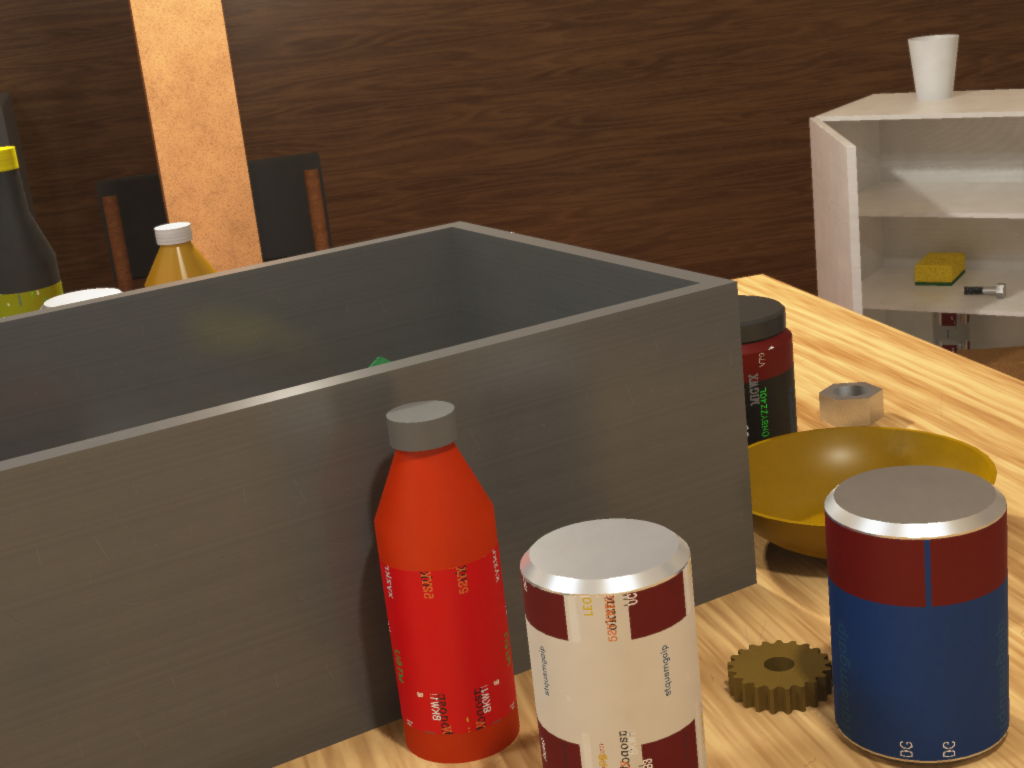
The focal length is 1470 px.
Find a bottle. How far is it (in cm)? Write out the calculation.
Pixel: (444, 593)
Edge pixels: (384, 589), (501, 574)
Size in pixels = √((501 − 384)² + (589 − 574)²) = 118 px
Actual size ≈ 5.2 cm
Distance = focal length × actual size ÷ size in pixels = 1470 × 5.2 ÷ 118 = 64.8 cm
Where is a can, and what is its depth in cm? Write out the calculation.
Pixel: (919, 613)
Edge pixels: (830, 617), (1007, 613)
Size in pixels = √((1007 − 830)² + (617 − 613)²) = 177 px
Actual size ≈ 7.2 cm
Distance = focal length × actual size ÷ size in pixels = 1470 × 7.2 ÷ 177 = 59.8 cm
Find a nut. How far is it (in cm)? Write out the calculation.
Pixel: (851, 404)
Edge pixels: (819, 404), (883, 404)
Size in pixels = 883 − 819 = 64 px
Actual size ≈ 4.4 cm
Distance = focal length × actual size ÷ size in pixels = 1470 × 4.4 ÷ 64 = 101.1 cm
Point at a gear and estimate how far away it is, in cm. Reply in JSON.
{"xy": [780, 677], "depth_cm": 67.6}
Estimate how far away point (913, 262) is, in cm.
283.6
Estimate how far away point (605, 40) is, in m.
3.943
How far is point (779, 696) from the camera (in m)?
0.670
